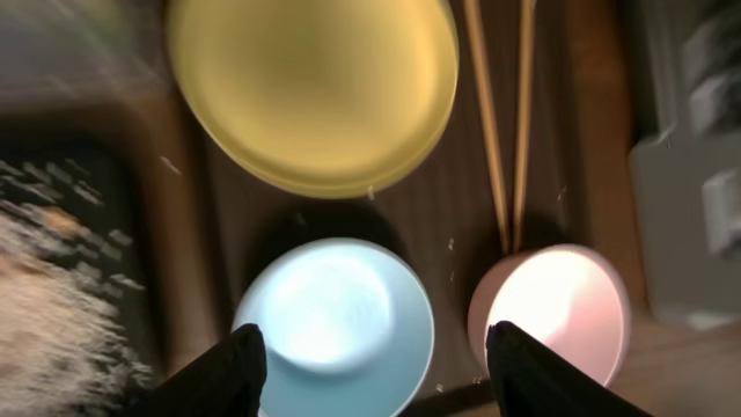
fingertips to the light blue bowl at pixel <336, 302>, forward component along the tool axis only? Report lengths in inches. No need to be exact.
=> Approx. 5 in.
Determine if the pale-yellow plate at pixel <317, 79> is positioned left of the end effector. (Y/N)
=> Y.
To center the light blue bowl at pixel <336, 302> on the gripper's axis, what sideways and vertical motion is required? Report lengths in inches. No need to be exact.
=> Move 1 in to the left and 4 in down.
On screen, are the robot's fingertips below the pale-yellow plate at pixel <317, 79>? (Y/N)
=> Y.
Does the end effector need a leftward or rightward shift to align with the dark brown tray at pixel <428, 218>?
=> Should be right.
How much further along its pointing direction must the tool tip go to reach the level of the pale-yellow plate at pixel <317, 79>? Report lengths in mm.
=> 207 mm along the approach axis.
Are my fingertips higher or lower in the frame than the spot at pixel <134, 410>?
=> The fingertips are higher in the frame.
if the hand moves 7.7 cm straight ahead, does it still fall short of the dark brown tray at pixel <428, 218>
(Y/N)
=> Y.
